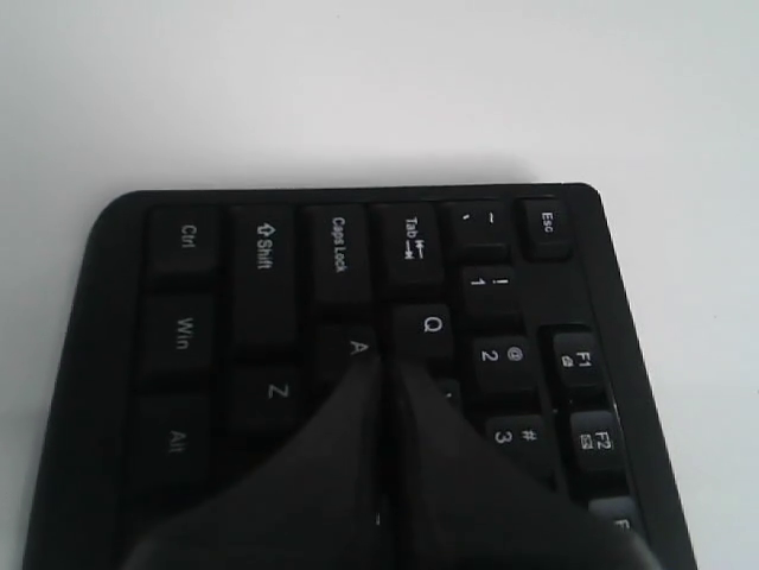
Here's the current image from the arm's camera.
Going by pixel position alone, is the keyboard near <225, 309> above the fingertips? Yes.
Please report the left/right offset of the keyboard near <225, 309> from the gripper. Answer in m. Left by 0.038 m.
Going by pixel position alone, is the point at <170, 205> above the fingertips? Yes.
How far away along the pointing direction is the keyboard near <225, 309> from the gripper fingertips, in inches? 1.1 in.
